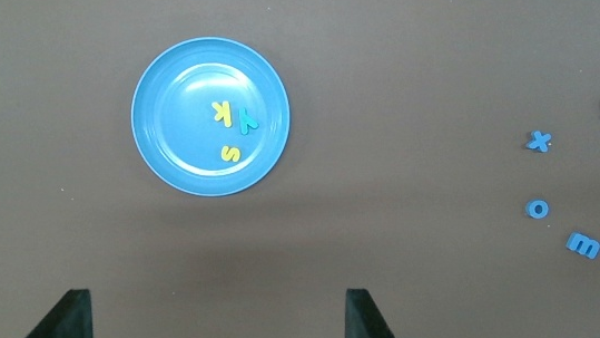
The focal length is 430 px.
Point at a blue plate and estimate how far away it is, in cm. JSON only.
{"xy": [210, 102], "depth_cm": 55.0}
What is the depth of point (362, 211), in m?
0.563
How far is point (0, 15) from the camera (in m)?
0.556
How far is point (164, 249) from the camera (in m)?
0.572
